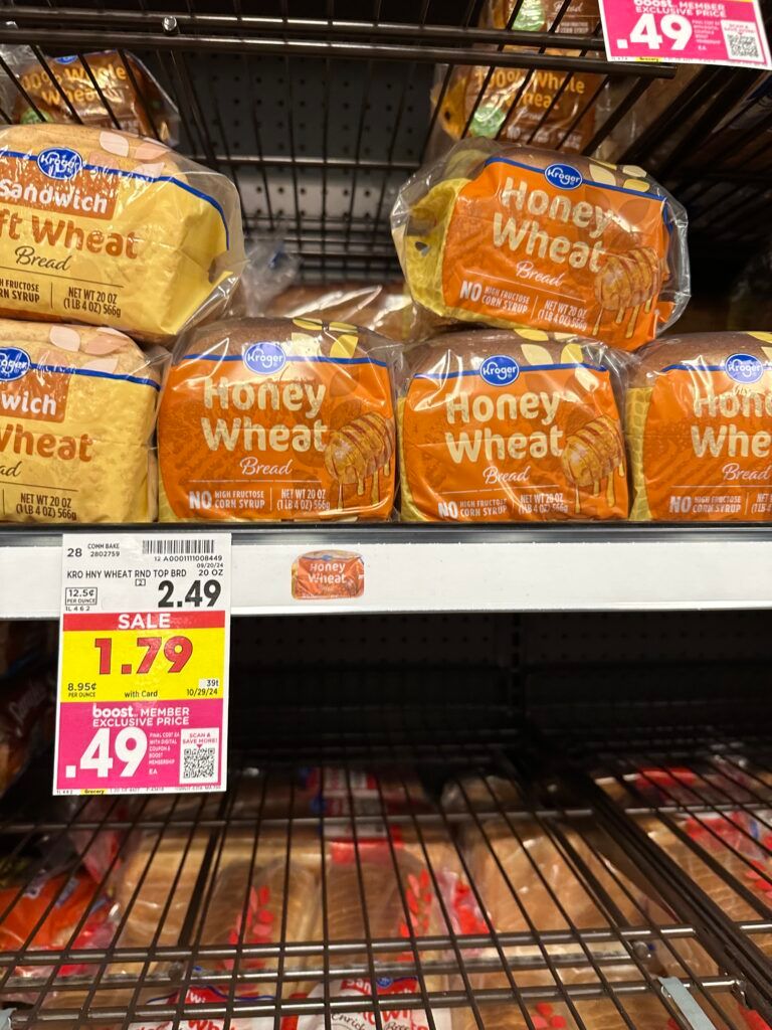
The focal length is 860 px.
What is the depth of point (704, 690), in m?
0.677
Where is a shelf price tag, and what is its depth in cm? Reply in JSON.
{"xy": [142, 662], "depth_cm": 37.7}
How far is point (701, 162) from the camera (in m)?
0.550
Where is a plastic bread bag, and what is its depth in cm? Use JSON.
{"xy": [544, 244], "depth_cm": 45.2}
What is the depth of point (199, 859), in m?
0.509
